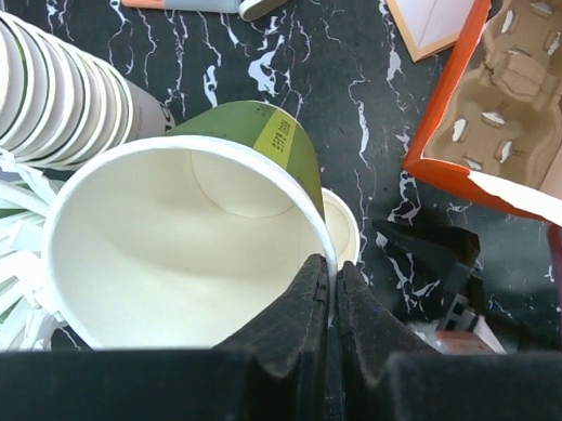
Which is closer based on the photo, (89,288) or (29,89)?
(89,288)

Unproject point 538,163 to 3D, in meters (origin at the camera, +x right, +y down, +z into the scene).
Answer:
(0.224, -0.041, 0.381)

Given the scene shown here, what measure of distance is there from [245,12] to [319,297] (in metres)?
0.39

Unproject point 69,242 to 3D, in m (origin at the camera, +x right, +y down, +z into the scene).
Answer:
(-0.062, 0.010, 0.147)

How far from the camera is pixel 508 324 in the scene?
1.059 feet

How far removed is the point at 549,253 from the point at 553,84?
0.502 feet

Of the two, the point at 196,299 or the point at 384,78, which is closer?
the point at 196,299

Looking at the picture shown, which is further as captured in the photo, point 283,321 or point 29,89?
point 29,89

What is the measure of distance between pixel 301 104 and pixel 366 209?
118 millimetres

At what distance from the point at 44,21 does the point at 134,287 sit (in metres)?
0.44

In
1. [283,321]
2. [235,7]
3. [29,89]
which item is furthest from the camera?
[235,7]

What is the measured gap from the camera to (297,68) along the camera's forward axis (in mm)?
451

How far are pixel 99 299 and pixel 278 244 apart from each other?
67mm

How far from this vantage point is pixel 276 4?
44.7 cm

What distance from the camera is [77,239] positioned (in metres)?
0.15

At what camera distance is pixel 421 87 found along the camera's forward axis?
0.43 meters

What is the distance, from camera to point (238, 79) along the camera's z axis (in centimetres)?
46.3

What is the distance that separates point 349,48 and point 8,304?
34.0 centimetres

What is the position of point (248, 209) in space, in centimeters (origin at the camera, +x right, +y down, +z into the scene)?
(-1.3, 0.0, 19.8)

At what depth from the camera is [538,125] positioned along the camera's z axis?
1.244ft

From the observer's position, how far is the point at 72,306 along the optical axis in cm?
15.1

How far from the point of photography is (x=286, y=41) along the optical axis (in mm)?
452

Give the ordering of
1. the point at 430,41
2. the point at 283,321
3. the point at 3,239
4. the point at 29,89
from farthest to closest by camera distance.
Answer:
the point at 430,41 > the point at 3,239 > the point at 29,89 > the point at 283,321
